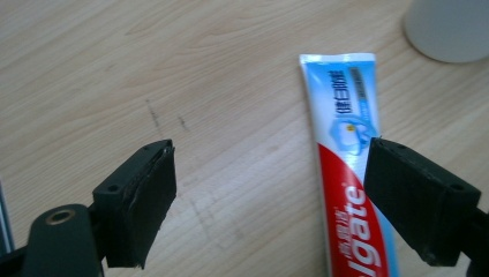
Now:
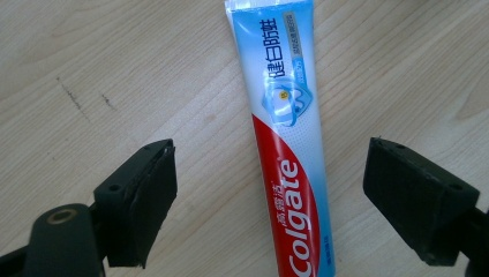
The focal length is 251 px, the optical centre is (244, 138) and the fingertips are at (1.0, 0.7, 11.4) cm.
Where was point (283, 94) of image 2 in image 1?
[350, 127]
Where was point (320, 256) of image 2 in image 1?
out of view
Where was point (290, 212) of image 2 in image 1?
[355, 242]
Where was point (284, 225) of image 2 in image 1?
[347, 257]
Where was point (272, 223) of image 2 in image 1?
[332, 254]
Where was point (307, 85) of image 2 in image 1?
[372, 123]
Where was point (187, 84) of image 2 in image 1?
[256, 117]
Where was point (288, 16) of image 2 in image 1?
[354, 70]
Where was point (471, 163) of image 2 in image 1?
out of view
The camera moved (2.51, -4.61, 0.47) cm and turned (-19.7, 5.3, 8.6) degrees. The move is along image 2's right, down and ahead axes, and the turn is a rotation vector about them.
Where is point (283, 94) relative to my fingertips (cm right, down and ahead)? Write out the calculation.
Match in image 1: (350, 127)
Lens distortion: small
Corrected for the turn = (350, 127) rotated by (19.7, -5.3, -8.6) degrees = (322, 22)
Shift in y = 22 - 94 = -72 px
Pixels from centre = 22 - 138 = -116 px
Depth = (focal length * move down - pixels from centre * move ahead) / shift = (251 * (-4.61) - (-116) * 0.47) / (-72) = (-1157.11 - (-54.52)) / (-72) = -1102.59 / (-72) = 15.3 cm
Right of the camera = (x - centre x) * depth / focal length = (283 - 244) * 15.3 / 251 = 2.4 cm
Down from the camera = (y - centre y) * depth / focal length = (94 - 138) * 15.3 / 251 = -2.7 cm
From the fingertips = (right, down, depth) - fingertips = (2.4, -2.7, 15.3) - (1.0, 0.7, 11.4) = (1.4, -3.4, 3.9) cm
Between the fingers? no
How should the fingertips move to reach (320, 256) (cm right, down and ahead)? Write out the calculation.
Match in image 1: out of view, so can't triangulate
Depth by eye ≈ 15.0 cm
Right of the camera = (x - centre x) * depth / focal length = (320 - 244) * 15.0 / 251 = 4.5 cm
Down from the camera = (y - centre y) * depth / focal length = (256 - 138) * 15.0 / 251 = 7.1 cm
From the fingertips = (right, down, depth) - fingertips = (4.5, 7.1, 15.0) - (1.0, 0.7, 11.4) = (3.5, 6.4, 3.6) cm
Between the fingers? no
